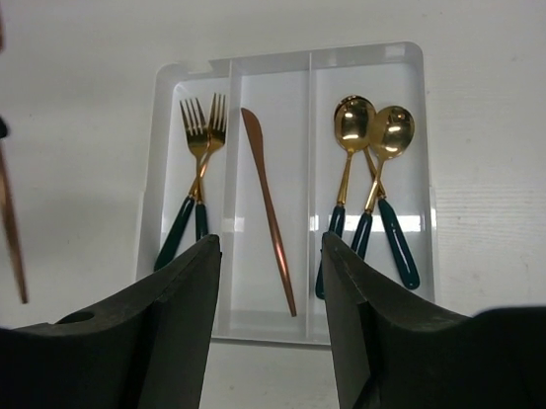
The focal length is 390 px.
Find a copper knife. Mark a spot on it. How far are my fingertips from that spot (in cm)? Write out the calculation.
Where the fingertips would meet: at (270, 242), depth ≈ 14.9 cm
Copper knife: at (269, 204), depth ≈ 37.7 cm
Forward = object depth - fingertip depth = 37.7 - 14.9 = 22.8 cm
Right of the fingertips ≈ -0.9 cm
Down from the fingertips ≈ -0.7 cm
Distance = √(forward² + right² + down²) = √(22.8² + (-0.9)² + (-0.7)²) = 22.8 cm
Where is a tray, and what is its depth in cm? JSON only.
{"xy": [317, 54], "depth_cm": 37.9}
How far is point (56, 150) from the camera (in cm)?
45.3
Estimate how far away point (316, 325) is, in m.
0.348
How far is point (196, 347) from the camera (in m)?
0.110
